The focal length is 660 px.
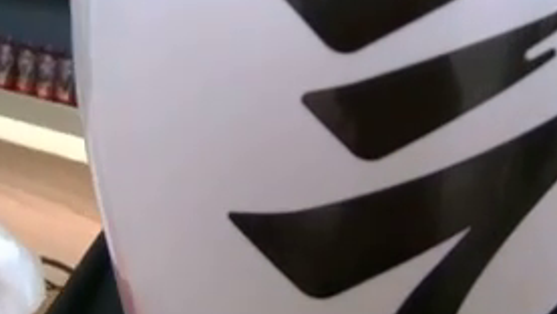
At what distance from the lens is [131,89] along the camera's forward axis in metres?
0.063

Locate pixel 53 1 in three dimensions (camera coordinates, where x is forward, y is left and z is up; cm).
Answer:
(180.2, 60.3, 41.3)

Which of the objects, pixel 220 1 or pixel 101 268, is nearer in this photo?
pixel 220 1

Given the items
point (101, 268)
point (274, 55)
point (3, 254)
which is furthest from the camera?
point (3, 254)

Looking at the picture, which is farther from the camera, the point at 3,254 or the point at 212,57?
the point at 3,254

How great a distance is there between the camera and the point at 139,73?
0.062 m

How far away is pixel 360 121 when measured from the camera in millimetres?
58

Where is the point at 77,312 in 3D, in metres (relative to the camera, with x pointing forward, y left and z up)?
(0.088, 0.027, -0.021)

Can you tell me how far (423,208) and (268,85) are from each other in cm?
1.8

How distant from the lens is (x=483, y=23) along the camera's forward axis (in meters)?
0.056

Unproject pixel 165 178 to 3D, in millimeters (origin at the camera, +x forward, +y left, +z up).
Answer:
(64, 11, -2)

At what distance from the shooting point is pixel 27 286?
1.185ft

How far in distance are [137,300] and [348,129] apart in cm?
3.3

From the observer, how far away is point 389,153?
59mm

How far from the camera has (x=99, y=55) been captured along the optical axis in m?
0.066

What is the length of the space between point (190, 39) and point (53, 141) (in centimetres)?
44.3

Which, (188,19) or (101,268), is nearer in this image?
(188,19)

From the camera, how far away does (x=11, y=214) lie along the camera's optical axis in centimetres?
61.1

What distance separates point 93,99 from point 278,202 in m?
0.023

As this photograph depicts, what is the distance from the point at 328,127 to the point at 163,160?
0.65 inches

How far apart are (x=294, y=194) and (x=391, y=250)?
0.035ft

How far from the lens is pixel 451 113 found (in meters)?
0.058

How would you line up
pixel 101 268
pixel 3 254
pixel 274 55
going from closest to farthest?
pixel 274 55 < pixel 101 268 < pixel 3 254
